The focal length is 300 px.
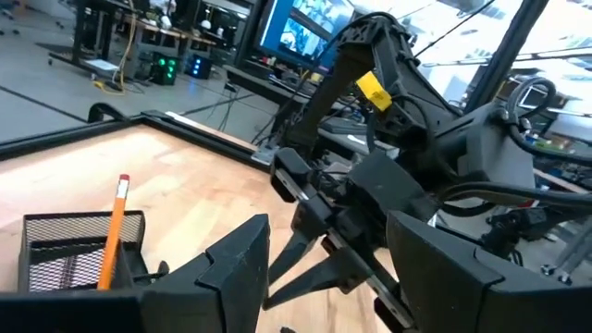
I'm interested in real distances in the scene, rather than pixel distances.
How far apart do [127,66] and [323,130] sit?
12.687ft

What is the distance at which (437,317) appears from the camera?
7.5 cm

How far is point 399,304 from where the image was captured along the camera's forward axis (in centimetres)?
22.5

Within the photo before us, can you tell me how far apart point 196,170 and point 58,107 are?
9.237 feet

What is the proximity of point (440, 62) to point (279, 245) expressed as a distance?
501.2 centimetres

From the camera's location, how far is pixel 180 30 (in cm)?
457.5

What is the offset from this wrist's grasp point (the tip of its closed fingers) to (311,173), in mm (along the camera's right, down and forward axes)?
(1, -16, 154)

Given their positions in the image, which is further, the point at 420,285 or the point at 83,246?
the point at 83,246

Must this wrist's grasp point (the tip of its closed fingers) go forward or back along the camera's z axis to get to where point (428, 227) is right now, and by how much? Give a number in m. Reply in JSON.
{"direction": "back", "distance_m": 0.020}

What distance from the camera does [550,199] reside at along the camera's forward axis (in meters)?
0.195

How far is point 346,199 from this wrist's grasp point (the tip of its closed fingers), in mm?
141

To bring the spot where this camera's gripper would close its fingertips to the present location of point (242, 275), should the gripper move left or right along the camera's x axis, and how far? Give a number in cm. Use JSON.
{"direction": "left", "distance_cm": 2.4}

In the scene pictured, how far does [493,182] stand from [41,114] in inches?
123.60

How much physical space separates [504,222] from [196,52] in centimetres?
544.8

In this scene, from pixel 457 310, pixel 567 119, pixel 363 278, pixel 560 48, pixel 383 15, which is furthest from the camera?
pixel 567 119

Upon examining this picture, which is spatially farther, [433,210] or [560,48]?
[560,48]

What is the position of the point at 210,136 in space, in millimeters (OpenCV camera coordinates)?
(-232, -88, 790)

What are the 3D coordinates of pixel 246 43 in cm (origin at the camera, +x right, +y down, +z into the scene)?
(-23.1, -56.4, 132.8)

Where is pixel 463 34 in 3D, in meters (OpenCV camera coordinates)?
(2.425, -1.978, 4.346)

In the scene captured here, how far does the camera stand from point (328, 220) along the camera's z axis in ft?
0.804

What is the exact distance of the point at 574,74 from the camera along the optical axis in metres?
4.219

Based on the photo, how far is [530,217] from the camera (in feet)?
2.265

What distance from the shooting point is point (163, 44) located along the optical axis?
452.2 centimetres

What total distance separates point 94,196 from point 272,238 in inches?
10.41

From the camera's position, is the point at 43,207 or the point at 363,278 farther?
the point at 43,207

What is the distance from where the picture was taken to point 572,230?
3.509 metres

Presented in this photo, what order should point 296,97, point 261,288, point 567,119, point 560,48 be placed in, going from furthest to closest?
point 567,119 > point 560,48 > point 296,97 > point 261,288
